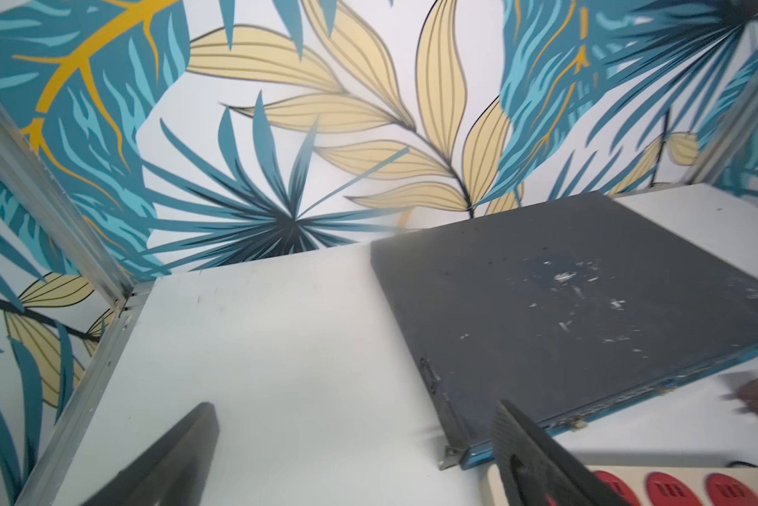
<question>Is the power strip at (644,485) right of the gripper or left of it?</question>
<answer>right</answer>
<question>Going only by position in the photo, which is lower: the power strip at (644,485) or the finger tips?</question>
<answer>the power strip at (644,485)</answer>
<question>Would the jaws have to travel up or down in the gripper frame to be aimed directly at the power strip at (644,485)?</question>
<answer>down</answer>
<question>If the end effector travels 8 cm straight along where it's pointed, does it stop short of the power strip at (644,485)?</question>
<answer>no</answer>
